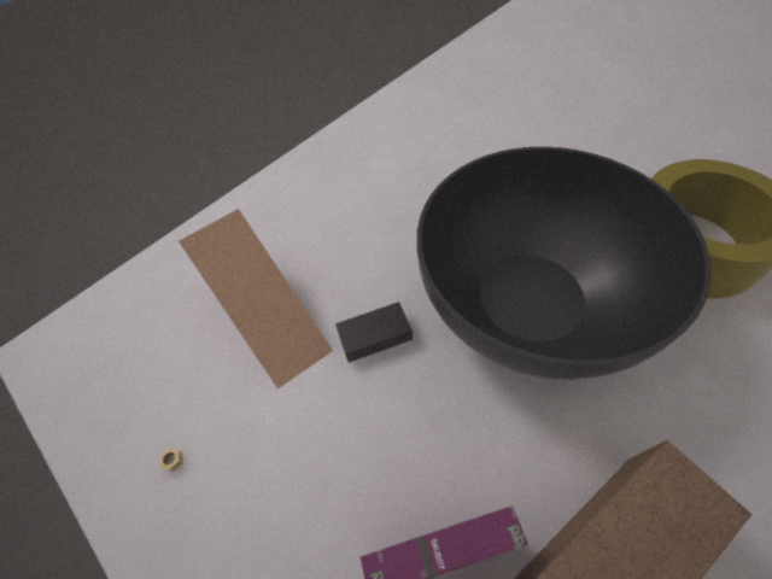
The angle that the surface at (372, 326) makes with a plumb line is 90 degrees.
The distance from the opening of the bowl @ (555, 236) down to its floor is 74 millimeters.
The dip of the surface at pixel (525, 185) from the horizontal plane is 68 degrees.
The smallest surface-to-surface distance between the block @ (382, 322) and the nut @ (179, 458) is 132 millimeters.
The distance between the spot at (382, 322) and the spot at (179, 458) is 171 millimeters.
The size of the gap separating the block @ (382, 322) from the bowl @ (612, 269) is 29 millimeters.
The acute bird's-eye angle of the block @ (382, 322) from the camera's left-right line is 20 degrees.
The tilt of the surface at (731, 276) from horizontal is 90 degrees.
